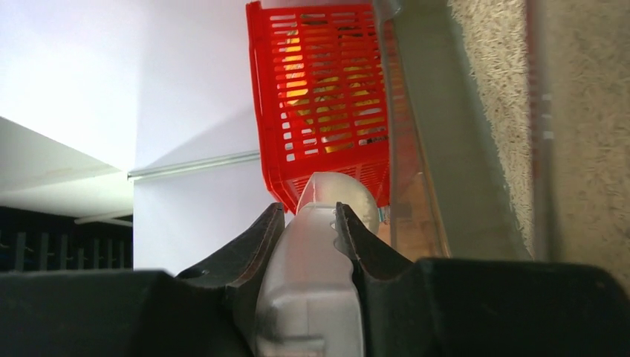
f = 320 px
What is the distance between the camera and pixel (100, 115)? Report lengths in mm. Roughly is fine.
=> 809 millimetres or so.
Camera-to-pixel (265, 194) range? Report lengths in mm. Roughly is fine.
=> Its depth is about 1204 millimetres.
Quick check: how far is pixel (299, 128) from pixel (354, 328)? Report lengths in mm. Roughly is fine.
=> Roughly 371 millimetres.
Determine whether pixel (354, 328) or pixel (299, 128) is closer to the camera.
=> Pixel (354, 328) is closer.
When you look at this picture and think about how far things are from the camera, which would you say is nearer, pixel (596, 75) or pixel (442, 176)?
=> Pixel (596, 75) sits closer.
I need to know: is pixel (235, 77) over 310 millimetres from the camera? (Y/N)
=> Y
Between pixel (235, 77) and pixel (100, 115), how far is it? Report lengths in mm. Roughly is fine.
=> Approximately 379 millimetres.
